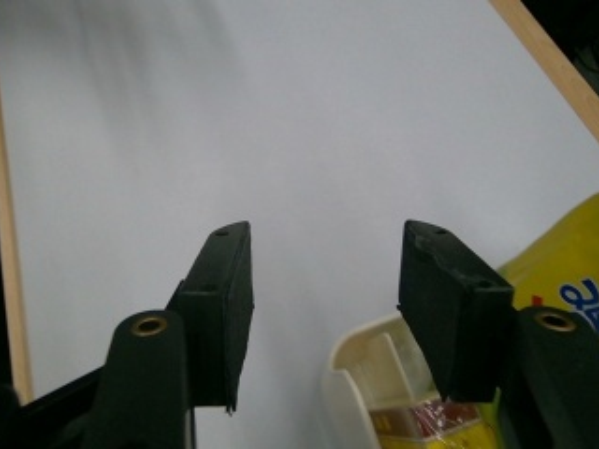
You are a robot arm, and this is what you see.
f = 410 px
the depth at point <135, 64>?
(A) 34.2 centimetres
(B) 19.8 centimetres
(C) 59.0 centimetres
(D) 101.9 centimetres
(A) 34.2 centimetres
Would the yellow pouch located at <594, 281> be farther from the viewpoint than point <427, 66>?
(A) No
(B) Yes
(A) No
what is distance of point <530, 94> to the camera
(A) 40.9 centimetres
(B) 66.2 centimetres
(A) 40.9 centimetres
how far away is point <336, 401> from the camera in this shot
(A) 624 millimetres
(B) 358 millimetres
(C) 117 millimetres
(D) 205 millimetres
(D) 205 millimetres
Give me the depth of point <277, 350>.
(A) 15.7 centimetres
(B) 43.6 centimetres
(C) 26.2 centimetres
(C) 26.2 centimetres
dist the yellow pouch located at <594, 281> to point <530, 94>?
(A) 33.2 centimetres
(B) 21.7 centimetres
(A) 33.2 centimetres
